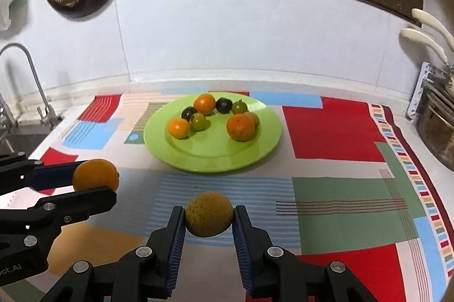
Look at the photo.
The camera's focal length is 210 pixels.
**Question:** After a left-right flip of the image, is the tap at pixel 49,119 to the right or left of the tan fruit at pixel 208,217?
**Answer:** right

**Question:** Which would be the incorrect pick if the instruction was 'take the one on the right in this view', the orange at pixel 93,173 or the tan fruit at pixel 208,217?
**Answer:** the orange

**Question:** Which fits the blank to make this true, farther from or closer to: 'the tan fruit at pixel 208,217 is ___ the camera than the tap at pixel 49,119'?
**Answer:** closer to

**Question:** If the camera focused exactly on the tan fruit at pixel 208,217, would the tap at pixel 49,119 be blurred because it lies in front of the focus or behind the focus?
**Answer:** behind the focus

